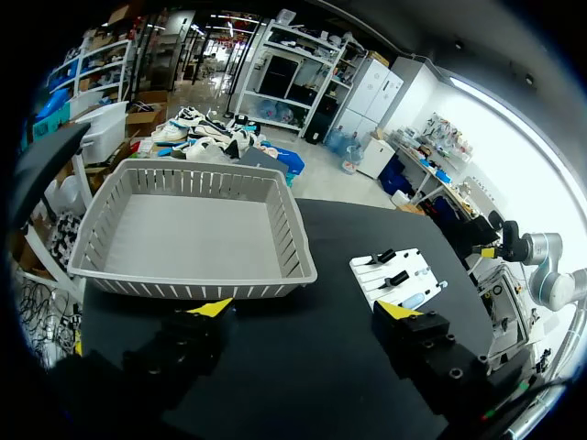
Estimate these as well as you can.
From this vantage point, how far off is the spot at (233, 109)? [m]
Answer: 2.55
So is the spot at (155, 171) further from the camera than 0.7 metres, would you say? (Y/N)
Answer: N
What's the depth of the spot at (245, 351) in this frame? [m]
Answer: 0.21
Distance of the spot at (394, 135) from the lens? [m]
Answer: 2.97
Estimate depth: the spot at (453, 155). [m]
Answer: 2.45
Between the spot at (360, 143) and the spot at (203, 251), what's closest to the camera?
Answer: spot at (203, 251)
